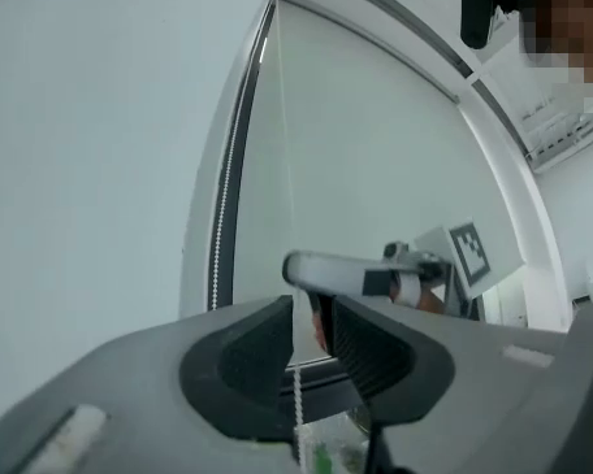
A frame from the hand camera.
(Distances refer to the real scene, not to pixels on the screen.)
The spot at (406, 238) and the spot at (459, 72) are 1.682 m apart.
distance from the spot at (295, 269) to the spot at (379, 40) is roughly 1.276 m
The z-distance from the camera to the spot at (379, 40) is 0.683 m.
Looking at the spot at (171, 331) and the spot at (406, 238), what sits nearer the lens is the spot at (171, 331).
